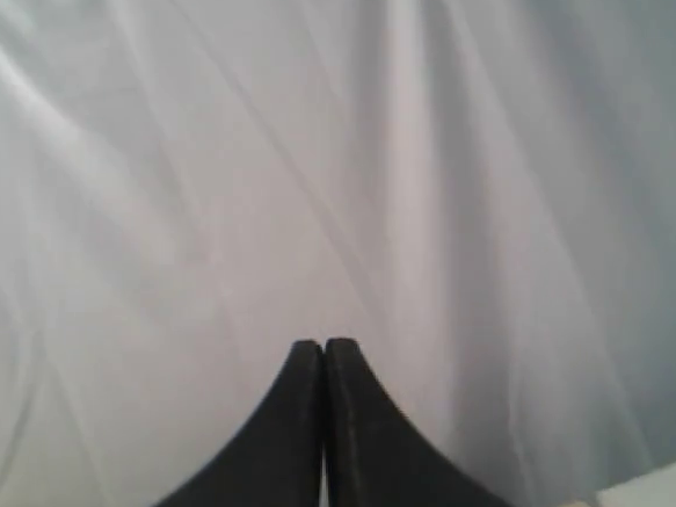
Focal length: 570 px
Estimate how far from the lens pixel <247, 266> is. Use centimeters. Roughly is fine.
Estimated at 82 cm.

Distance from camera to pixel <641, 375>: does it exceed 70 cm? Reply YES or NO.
YES

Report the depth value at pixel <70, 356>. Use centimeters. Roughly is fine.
Around 79 cm.

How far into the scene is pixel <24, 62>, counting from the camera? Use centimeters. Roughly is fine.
Roughly 76 cm.

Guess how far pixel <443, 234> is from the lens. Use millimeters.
Depth: 861 mm.

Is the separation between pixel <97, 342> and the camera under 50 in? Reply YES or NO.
YES

